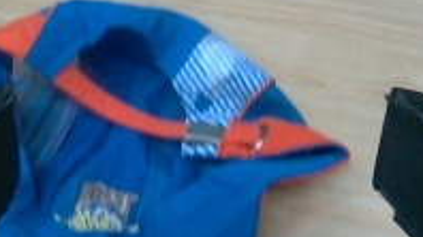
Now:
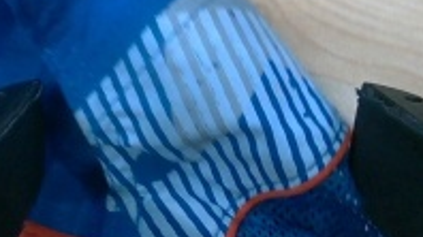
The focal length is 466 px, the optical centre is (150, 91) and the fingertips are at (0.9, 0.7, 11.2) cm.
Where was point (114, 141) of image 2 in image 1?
[187, 91]
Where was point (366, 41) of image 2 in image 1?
[284, 66]
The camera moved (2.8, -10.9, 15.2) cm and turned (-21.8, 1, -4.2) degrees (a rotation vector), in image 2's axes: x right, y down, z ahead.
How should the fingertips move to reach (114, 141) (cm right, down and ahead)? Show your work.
Same point in image 1: (187, 91)
Lens distortion: small
Corrected for the turn = (187, 91) rotated by (21.8, -1, 4.2) degrees = (188, -92)
Parallax in y = -92 - 141 = -233 px
Pixels from centre = -92 - 91 = -183 px
Depth = (focal length * move down - pixels from centre * move ahead) / parallax = (466 * (-10.9) - (-183) * 15.2) / (-233) = (-5079.4 - (-2781.6)) / (-233) = -2297.8 / (-233) = 9.9 cm
Right of the camera = (x - centre x) * depth / focal length = (114 - 150) * 9.9 / 466 = -0.8 cm
Down from the camera = (y - centre y) * depth / focal length = (141 - 91) * 9.9 / 466 = 1.1 cm
From the fingertips = (right, down, depth) - fingertips = (-0.8, 1.1, 9.9) - (0.9, 0.7, 11.2) = (-1.7, 0.4, -1.3) cm
If I closed now, would that point be between the fingertips? yes
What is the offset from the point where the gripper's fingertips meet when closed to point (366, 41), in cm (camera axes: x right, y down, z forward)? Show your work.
Same point in image 1: (284, 66)
Lens distortion: small
Corrected for the turn = (284, 66) rotated by (21.8, -1, 4.2) degrees = (296, -113)
Parallax in y = -113 - 41 = -154 px
Pixels from centre = -113 - 91 = -204 px
Depth = (focal length * move down - pixels from centre * move ahead) / parallax = (466 * (-10.9) - (-204) * 15.2) / (-154) = (-5079.4 - (-3100.8)) / (-154) = -1978.6 / (-154) = 12.8 cm
Right of the camera = (x - centre x) * depth / focal length = (366 - 150) * 12.8 / 466 = 5.9 cm
Down from the camera = (y - centre y) * depth / focal length = (41 - 91) * 12.8 / 466 = -1.4 cm
From the fingertips = (right, down, depth) - fingertips = (5.9, -1.4, 12.8) - (0.9, 0.7, 11.2) = (5.0, -2.1, 1.6) cm
If I closed now, would that point be between the fingertips? no
